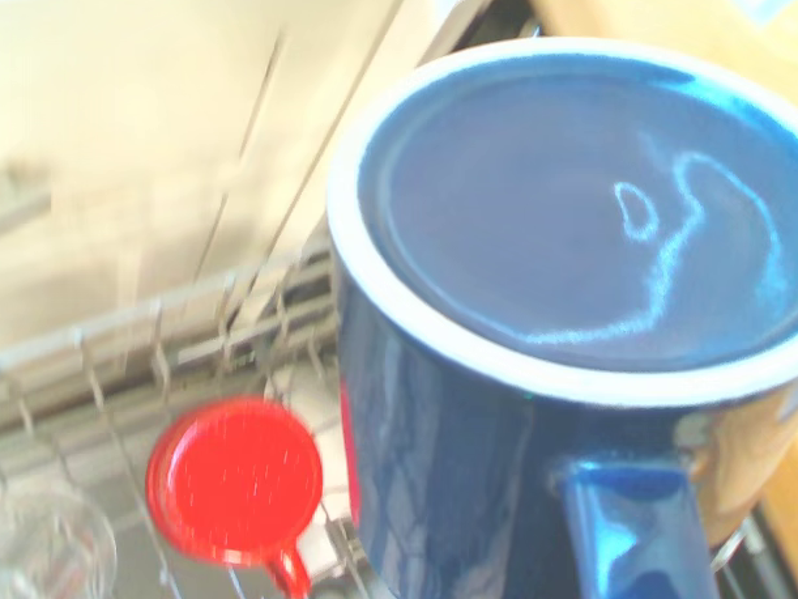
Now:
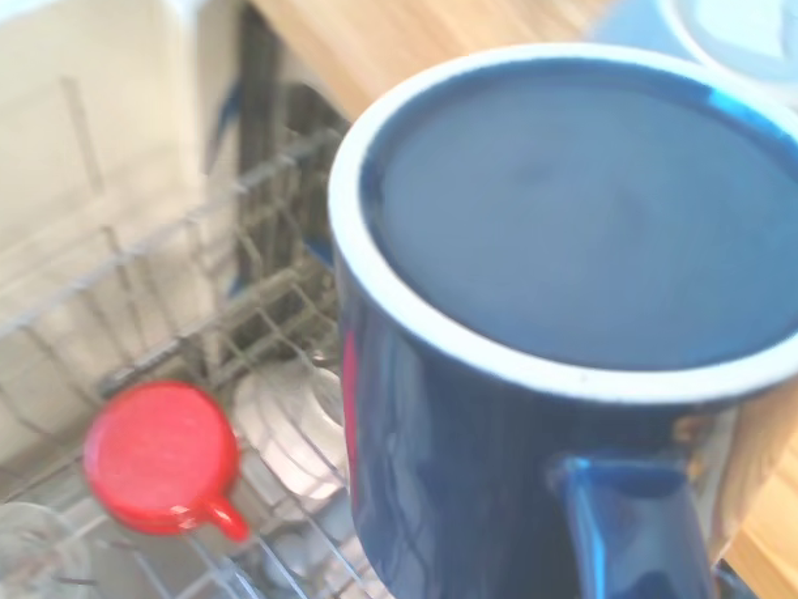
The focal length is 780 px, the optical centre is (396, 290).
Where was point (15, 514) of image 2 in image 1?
[57, 496]
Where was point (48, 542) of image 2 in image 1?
[86, 536]
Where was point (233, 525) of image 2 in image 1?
[297, 577]
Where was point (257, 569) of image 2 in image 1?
out of view
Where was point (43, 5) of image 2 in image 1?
out of view
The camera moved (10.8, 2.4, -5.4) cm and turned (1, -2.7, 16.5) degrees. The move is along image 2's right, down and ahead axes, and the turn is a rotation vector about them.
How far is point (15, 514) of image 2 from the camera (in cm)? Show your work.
Same point in image 1: (57, 496)
Lens distortion: small
Without the rotation = (57, 496) rotated by (-1, 2.7, -16.5) degrees = (171, 589)
Disparity in x = 171 − 15 = 156 px
Pixels from centre = 171 − 396 = -225 px
Depth = (focal length × move right − pixels from centre × move ahead) / disparity = (780 × 10.8 − (-225) × (-5.4)) / 156 = (8424 − 1215) / 156 = 7209 / 156 = 46.2 cm
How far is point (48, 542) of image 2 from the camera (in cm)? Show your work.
Same point in image 1: (86, 536)
Lens distortion: small
Without the rotation = (86, 536) rotated by (-1, 2.7, -16.5) degrees = (209, 619)
Disparity in x = 209 − 48 = 161 px
Pixels from centre = 209 − 396 = -187 px
Depth = (focal length × move right − pixels from centre × move ahead) / disparity = (780 × 10.8 − (-187) × (-5.4)) / 161 = (8424 − 1009.8) / 161 = 7414.2 / 161 = 46.1 cm
